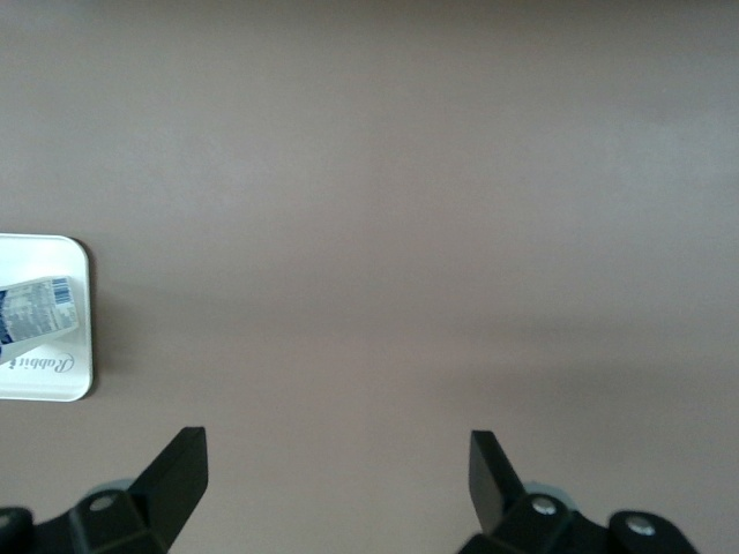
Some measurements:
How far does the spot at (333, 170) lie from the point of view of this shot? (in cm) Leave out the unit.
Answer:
55.3
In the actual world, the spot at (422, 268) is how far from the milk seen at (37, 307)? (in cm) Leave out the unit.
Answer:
46.4
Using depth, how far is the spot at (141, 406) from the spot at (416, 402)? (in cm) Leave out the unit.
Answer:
37.0
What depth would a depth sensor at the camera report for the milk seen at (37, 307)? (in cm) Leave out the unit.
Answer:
52.5
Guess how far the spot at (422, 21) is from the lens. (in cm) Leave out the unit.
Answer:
52.8
